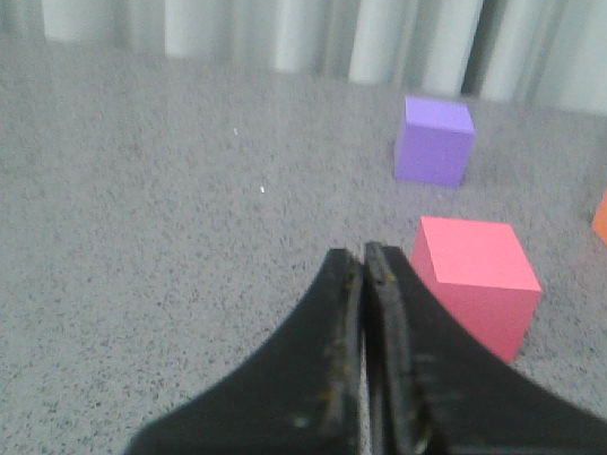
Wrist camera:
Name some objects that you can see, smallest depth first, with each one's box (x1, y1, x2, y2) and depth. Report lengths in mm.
pink cube: [410, 216, 543, 362]; 312 mm
purple cube: [394, 96, 476, 187]; 482 mm

